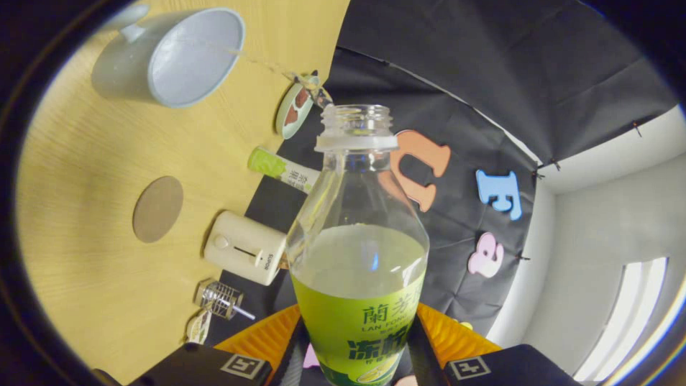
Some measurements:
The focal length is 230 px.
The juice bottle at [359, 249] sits 8.0cm from the camera.
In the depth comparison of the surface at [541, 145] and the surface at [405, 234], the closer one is the surface at [405, 234].
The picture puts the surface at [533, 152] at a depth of 104.6cm.
